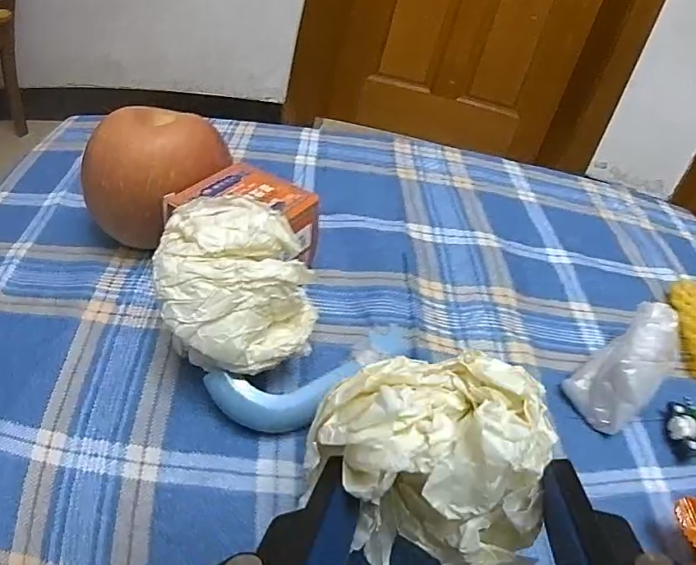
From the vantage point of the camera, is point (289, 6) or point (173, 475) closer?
point (173, 475)

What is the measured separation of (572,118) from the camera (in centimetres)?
146.1

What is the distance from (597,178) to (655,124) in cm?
27.6

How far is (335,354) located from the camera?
20.3 cm

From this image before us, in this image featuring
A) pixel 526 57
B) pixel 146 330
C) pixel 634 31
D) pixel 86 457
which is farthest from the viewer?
pixel 526 57

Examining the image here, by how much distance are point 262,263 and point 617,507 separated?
0.515 feet

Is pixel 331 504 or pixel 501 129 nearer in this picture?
pixel 331 504

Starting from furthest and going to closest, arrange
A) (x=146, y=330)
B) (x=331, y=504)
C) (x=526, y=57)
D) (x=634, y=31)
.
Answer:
1. (x=526, y=57)
2. (x=634, y=31)
3. (x=146, y=330)
4. (x=331, y=504)

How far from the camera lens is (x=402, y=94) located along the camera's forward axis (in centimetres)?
164.4

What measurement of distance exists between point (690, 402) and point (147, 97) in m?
1.679

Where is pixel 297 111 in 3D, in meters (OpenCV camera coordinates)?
(-0.172, -0.532, 1.517)

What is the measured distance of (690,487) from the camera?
16.7 cm

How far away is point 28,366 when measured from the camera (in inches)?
6.91

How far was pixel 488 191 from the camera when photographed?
32.8 cm

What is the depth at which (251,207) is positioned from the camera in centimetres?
16.5

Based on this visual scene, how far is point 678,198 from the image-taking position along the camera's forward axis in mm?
1489

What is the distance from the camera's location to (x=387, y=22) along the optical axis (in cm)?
150.0

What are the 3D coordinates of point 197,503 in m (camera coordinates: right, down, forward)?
(-0.051, 0.068, 0.147)

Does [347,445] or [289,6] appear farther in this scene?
[289,6]

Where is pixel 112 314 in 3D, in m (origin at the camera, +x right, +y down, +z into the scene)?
(-0.103, 0.011, 0.203)

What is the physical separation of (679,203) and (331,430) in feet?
6.026

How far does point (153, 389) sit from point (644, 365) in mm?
196

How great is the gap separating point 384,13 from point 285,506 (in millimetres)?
1636
